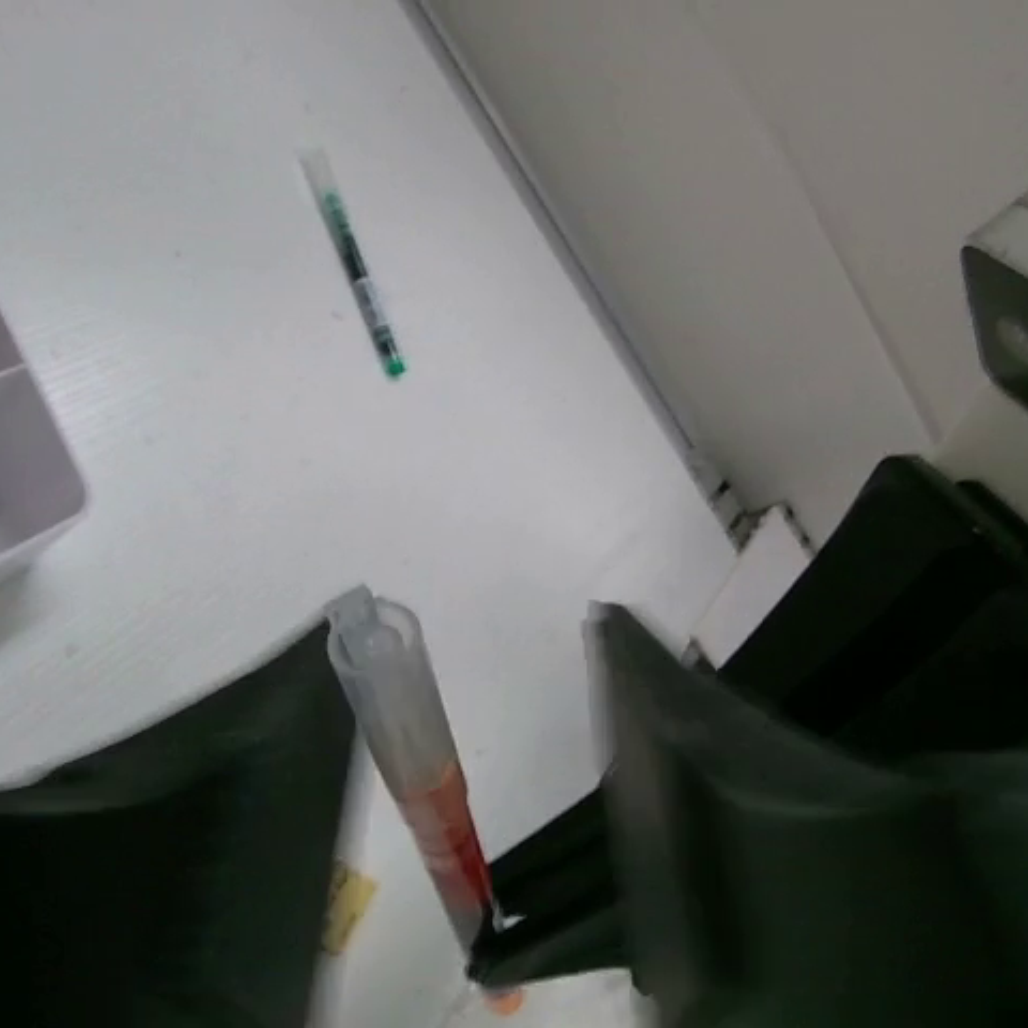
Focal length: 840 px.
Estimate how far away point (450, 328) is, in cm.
52.9
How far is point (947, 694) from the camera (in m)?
0.140
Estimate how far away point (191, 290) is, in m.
0.413
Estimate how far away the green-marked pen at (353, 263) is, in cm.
50.4
